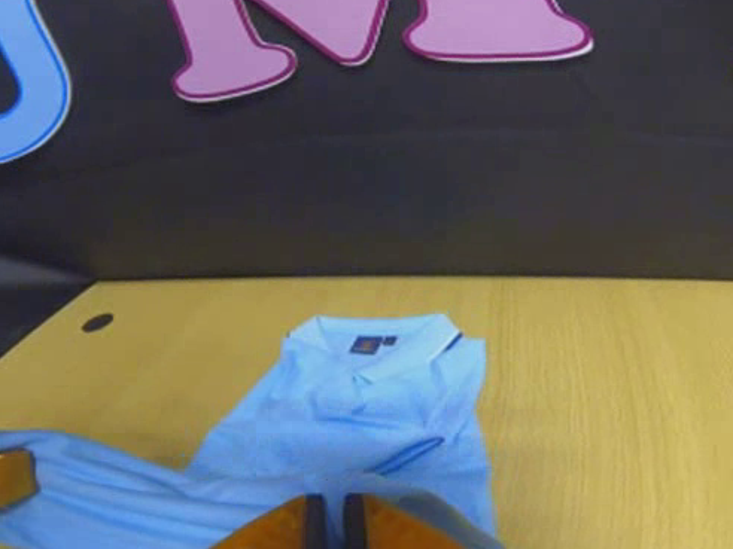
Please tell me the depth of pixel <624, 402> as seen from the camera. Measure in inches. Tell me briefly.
Approximately 13.8in.
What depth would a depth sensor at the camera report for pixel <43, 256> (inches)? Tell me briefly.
It's roughly 23.9in from the lens.
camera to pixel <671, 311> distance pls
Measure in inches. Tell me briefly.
Somewhere near 18.1in.
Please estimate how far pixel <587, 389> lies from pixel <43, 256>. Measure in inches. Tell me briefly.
They're about 31.5in apart.
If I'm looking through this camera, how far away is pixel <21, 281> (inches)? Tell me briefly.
That's 24.6in.
